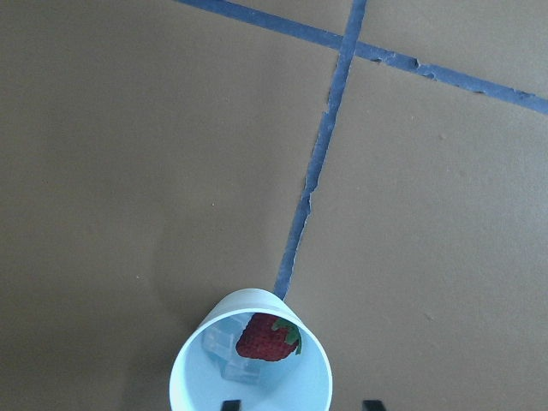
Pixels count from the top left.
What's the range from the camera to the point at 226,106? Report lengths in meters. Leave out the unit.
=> 0.264
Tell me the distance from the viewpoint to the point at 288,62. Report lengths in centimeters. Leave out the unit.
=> 26.6
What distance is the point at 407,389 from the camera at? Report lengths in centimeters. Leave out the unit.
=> 28.3
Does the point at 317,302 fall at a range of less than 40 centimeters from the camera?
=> Yes
